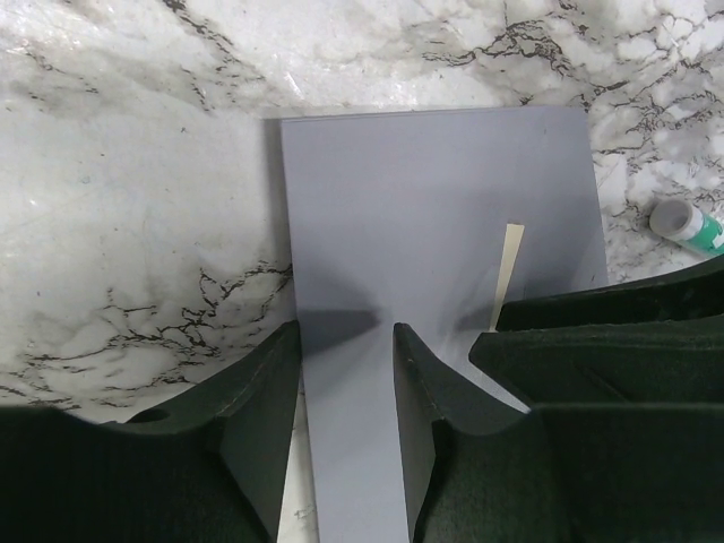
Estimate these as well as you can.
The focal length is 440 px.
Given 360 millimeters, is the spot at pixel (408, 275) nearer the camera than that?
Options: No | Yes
Yes
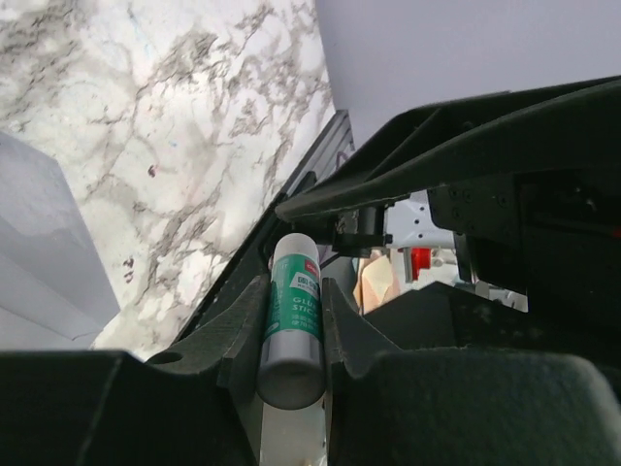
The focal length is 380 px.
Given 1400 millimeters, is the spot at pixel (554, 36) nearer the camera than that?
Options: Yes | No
Yes
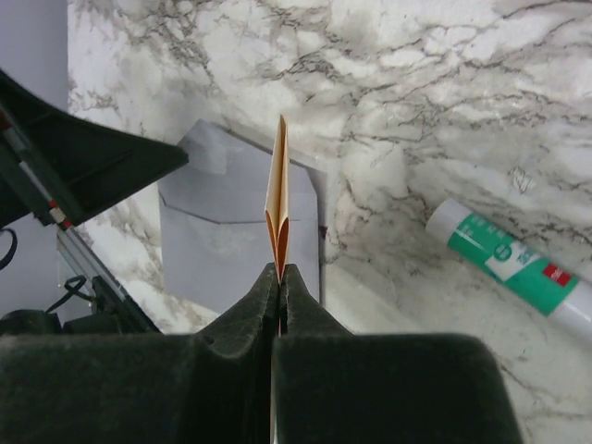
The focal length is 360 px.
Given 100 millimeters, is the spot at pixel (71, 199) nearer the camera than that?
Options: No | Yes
No
